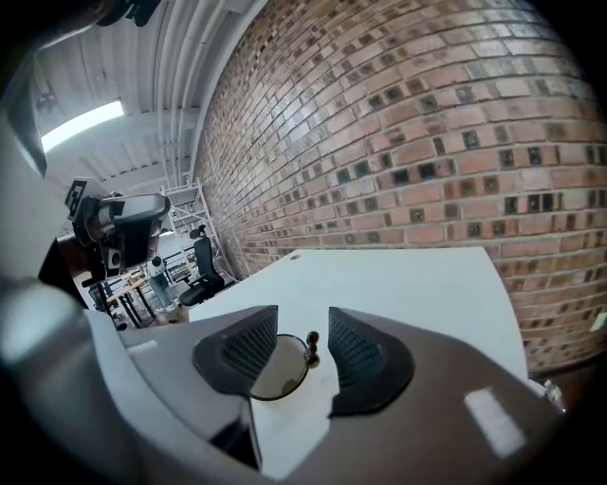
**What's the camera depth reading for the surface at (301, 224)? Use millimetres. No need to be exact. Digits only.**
731

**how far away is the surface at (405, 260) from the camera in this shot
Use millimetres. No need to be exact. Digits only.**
373

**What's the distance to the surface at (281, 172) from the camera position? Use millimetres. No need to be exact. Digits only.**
688

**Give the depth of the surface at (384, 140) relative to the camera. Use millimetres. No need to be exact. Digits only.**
345

